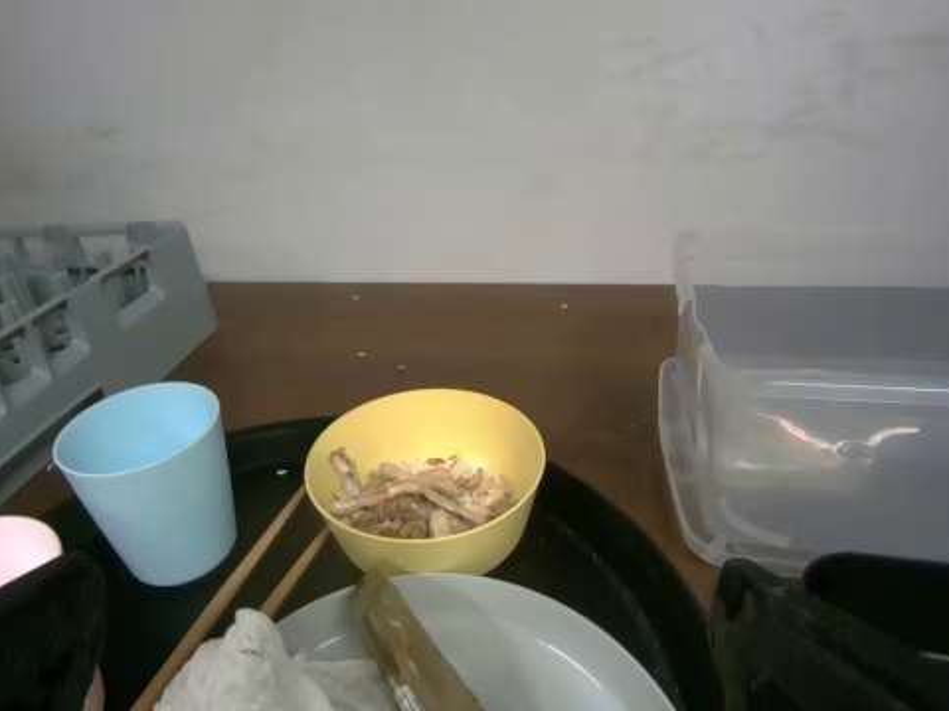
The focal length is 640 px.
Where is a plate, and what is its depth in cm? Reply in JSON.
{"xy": [538, 662], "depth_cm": 26.2}
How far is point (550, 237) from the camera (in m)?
0.60
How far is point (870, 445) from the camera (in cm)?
25.4
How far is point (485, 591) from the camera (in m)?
0.28
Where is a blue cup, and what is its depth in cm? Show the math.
Location: (139, 447)
Opposite edges: (130, 390), (160, 585)
Size in the image = √((160 − 130)² + (585 − 390)²) = 197 px
Real size ≈ 10.0 cm
Depth = focal length × real size ÷ size in the image = 640 × 10.0 ÷ 197 = 32.5 cm
